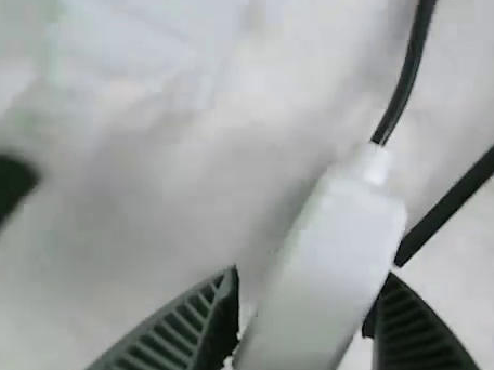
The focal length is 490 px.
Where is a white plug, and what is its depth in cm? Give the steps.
Location: (327, 276)
Opposite edges: (281, 248), (376, 295)
Apparent size = √((376 - 281)² + (295 - 248)²) = 106 px
True size ≈ 2.3 cm
Depth = focal length · true size / apparent size = 490 · 2.3 / 106 = 10.6 cm
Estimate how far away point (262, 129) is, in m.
0.13
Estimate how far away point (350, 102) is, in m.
0.13
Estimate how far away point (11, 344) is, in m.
0.17
